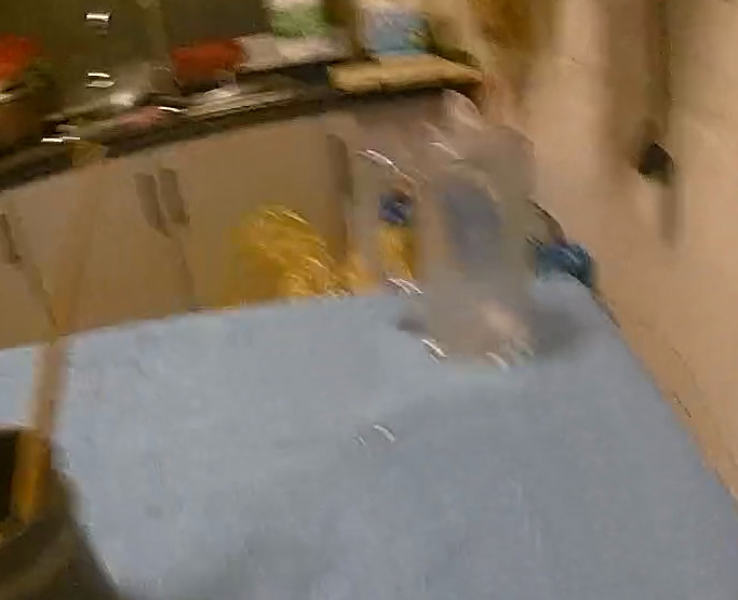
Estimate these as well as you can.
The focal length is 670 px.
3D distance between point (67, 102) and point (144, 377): 5 feet
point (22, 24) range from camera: 6 feet
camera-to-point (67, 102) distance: 6 feet
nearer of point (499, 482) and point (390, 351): point (499, 482)
